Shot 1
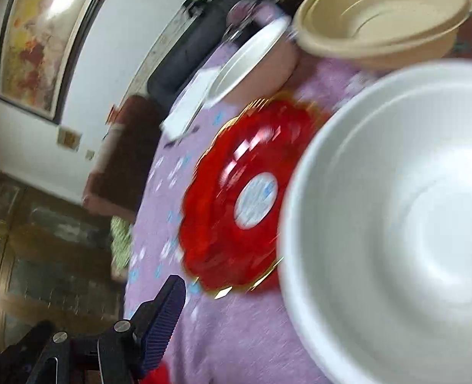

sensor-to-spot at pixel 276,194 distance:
166 mm.
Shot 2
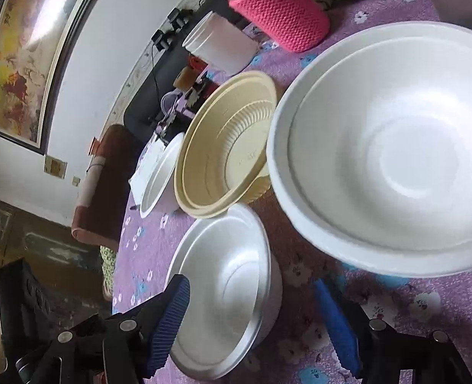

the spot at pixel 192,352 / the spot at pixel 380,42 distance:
255 mm.
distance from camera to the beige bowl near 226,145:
268 mm.
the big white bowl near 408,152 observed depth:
113 mm.
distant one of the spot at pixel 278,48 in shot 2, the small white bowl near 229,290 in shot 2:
The spot at pixel 278,48 in shot 2.
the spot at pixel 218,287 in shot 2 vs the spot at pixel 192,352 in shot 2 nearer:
The spot at pixel 192,352 in shot 2.
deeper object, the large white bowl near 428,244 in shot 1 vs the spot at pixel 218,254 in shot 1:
The spot at pixel 218,254 in shot 1.
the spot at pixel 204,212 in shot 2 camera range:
191 mm.
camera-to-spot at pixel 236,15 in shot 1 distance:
276 mm.
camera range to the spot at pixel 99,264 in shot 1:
2724 mm.
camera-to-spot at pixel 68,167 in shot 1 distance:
2377 mm.
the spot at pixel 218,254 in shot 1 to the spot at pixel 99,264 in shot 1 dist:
3279 mm.
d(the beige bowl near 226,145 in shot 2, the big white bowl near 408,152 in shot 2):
195 mm.
